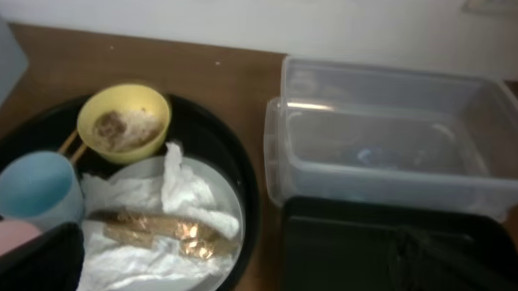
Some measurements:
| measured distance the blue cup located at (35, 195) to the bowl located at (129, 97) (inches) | 7.1 |
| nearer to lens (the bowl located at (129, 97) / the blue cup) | blue cup |
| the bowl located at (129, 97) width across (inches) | 4.6 |
